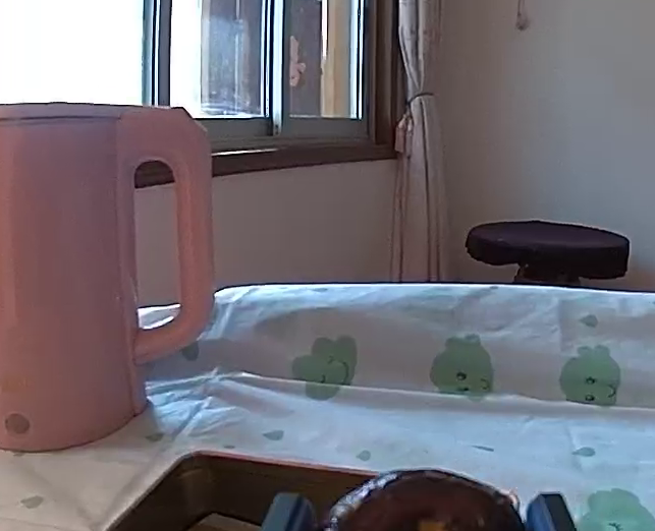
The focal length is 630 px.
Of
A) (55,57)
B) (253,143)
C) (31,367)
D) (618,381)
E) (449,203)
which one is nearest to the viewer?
(31,367)

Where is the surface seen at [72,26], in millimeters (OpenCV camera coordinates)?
(-584, -549, 1257)

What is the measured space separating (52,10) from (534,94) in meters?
1.936

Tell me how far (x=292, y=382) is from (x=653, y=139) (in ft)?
7.660

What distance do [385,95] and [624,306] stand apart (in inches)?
82.19

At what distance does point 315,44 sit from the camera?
6.997 ft

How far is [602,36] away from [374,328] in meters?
2.348

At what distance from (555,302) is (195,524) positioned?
0.315 metres

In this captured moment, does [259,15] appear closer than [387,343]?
No

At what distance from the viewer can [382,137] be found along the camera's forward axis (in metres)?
2.433

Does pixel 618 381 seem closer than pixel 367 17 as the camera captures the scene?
Yes

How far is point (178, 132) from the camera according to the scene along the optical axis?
15.28 inches

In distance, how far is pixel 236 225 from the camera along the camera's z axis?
169.8cm

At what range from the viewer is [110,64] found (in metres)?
1.379

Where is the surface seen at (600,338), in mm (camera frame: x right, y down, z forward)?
(199, 50, 423)

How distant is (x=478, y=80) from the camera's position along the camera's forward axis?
2.562 metres

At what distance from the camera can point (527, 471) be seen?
1.032ft

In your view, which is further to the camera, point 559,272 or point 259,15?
point 559,272

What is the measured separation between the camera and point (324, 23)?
7.187 feet

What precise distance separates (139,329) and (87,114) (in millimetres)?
150

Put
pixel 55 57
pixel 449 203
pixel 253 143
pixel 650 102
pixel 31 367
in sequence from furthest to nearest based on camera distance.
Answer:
pixel 449 203
pixel 650 102
pixel 253 143
pixel 55 57
pixel 31 367

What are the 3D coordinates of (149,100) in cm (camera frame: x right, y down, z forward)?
(-44.7, -41.5, 147.0)

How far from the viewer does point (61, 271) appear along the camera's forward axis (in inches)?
14.24
